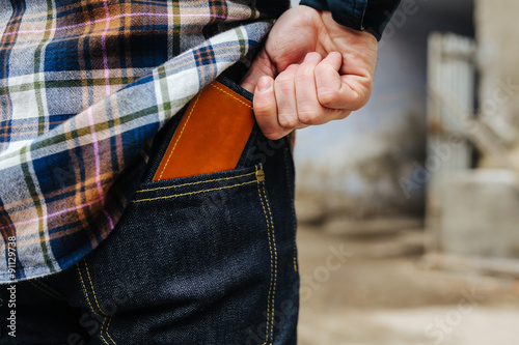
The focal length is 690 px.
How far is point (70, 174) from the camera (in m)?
0.518
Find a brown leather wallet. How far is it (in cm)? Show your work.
Pixel: (209, 135)
Opposite edges: (157, 180), (242, 96)
Size in pixels = √((242 - 157)² + (180 - 96)²) = 120 px
Actual size ≈ 9.5 cm
Depth = focal length · actual size / size in pixels = 690 · 9.5 / 120 = 54.6 cm
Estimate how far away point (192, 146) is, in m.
0.544
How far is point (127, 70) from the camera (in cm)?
53.9
